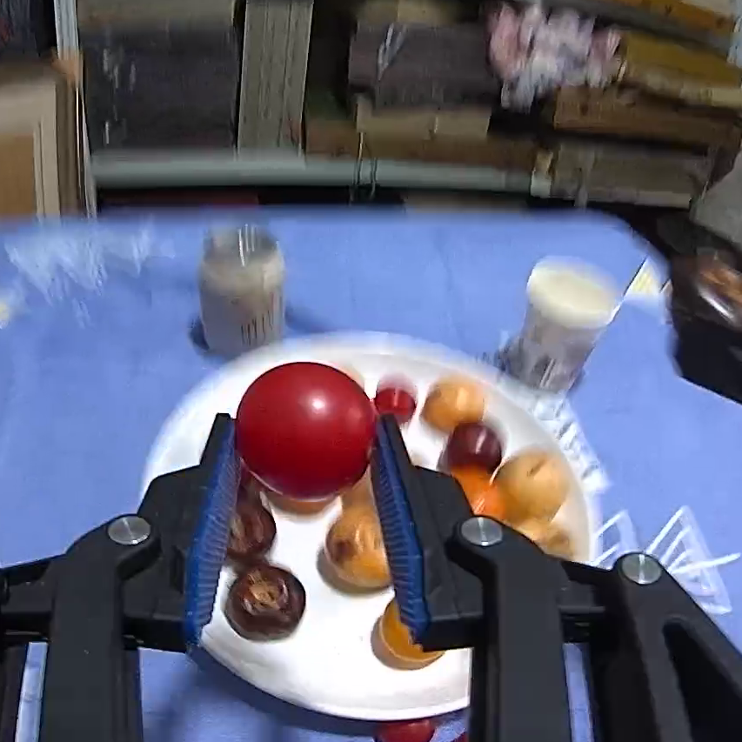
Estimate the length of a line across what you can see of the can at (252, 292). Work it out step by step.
Real size ≈ 6.0 cm
Opposite edges: (199, 292), (284, 292)
Apparent size = 284 - 199 = 85 px
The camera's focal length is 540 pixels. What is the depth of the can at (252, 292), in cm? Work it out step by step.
Depth = focal length · real size / apparent size = 540 · 6.0 / 85 = 38.1 cm
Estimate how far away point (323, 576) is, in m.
0.26
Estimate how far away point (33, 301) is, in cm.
45.3
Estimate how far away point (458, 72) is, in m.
1.21
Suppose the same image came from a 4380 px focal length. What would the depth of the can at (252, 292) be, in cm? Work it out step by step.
Depth = focal length · real size / apparent size = 4380 · 6.0 / 85 = 309.2 cm
